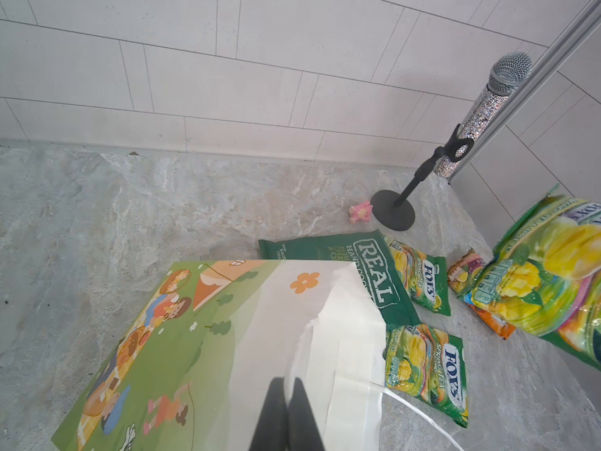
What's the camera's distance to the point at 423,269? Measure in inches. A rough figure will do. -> About 23 in.
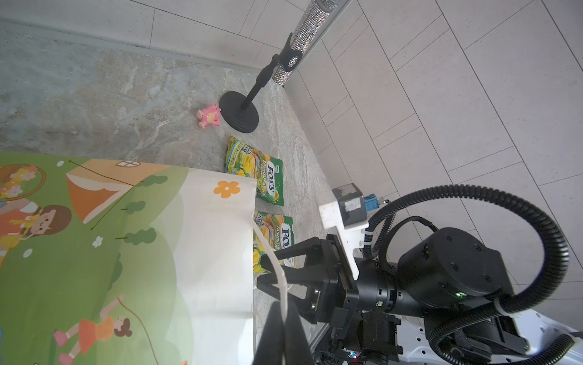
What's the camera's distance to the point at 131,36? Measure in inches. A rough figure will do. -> About 17 in.
